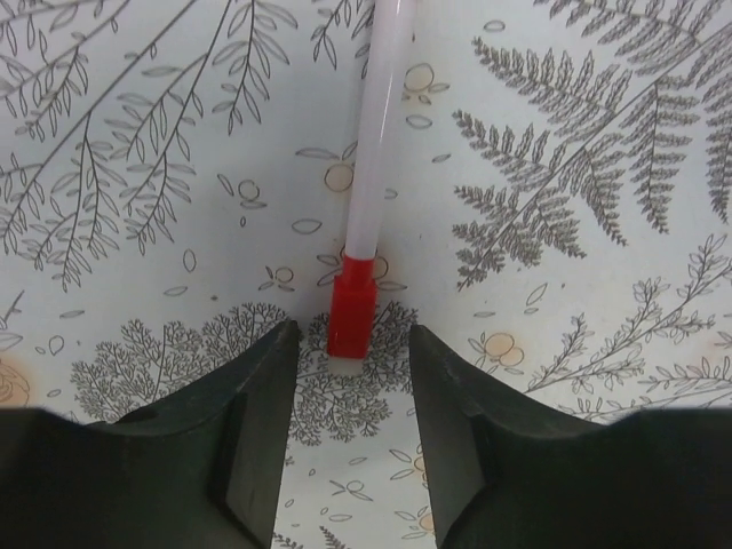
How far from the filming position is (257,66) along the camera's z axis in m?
0.115

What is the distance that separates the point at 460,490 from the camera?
0.262ft

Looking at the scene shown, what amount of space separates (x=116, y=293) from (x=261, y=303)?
0.047 metres

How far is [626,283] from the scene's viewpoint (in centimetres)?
14.5

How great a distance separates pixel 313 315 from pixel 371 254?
0.105 feet

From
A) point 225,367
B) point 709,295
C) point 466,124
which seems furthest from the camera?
point 709,295

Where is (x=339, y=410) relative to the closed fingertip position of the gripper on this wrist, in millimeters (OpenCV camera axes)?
(-5, 31, 17)

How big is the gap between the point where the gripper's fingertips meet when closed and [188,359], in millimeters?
59

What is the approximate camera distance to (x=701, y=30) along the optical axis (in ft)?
0.371

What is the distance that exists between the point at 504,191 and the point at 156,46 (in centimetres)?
10.2

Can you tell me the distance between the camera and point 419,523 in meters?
0.196

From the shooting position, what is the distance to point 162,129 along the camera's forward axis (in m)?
0.122

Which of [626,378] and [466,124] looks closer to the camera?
[466,124]

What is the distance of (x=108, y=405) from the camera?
0.164 metres

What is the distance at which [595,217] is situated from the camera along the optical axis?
13.5 centimetres

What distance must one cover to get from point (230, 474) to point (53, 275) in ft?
0.345

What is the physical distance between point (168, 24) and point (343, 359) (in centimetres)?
10.8

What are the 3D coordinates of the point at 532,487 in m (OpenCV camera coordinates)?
(0.021, 0.025, 0.053)

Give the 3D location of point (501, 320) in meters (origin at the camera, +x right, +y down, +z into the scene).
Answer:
(0.049, 0.014, 0.151)

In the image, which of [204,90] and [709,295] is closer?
[204,90]

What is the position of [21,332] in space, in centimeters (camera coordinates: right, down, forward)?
(-11.3, 1.8, 15.0)

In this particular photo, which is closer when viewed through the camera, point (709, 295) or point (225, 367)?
point (225, 367)

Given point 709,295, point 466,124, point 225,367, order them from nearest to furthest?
point 225,367 → point 466,124 → point 709,295

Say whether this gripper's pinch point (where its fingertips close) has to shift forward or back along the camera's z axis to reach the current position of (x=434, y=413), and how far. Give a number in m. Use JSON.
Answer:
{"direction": "back", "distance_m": 0.043}

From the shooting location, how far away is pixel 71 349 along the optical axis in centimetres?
15.3

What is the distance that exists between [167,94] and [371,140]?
5.5 centimetres

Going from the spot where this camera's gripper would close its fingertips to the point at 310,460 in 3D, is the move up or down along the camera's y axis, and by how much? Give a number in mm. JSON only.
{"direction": "down", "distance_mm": 54}
